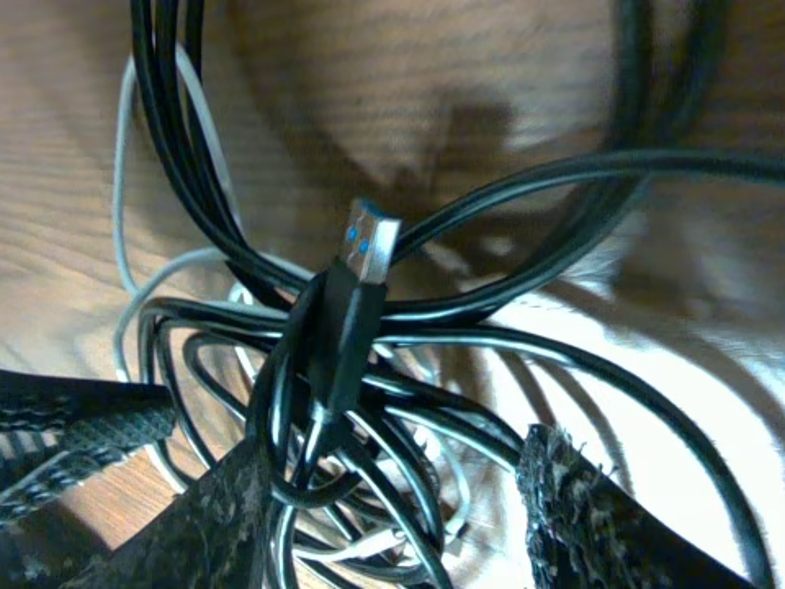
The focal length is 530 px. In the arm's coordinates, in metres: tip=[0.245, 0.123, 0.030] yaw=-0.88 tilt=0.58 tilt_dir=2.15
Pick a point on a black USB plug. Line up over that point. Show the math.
Black USB plug: at (352, 292)
Spot straight below the gripper: (445, 420)
Error right in the picture: about -0.012 m
Error up in the picture: about 0.033 m
Picture right, in the arm's axes = (cos(yaw), sin(yaw)) = (cos(-0.88), sin(-0.88)) = (0.637, -0.771)
Picture up, in the arm's axes = (-sin(yaw), cos(yaw)) = (0.771, 0.637)
Move = error right * picture right + error up * picture up = -0.012 * (0.637, -0.771) + 0.033 * (0.771, 0.637) = (0.018, 0.030) m
Target = tip + move = (0.245, 0.123) + (0.018, 0.030) = (0.263, 0.153) m
Length of the move = sqrt(0.018^2 + 0.030^2) = 0.035 m
Lined up before the move (within 0.02 m)? 0.035 >= 0.02, so no
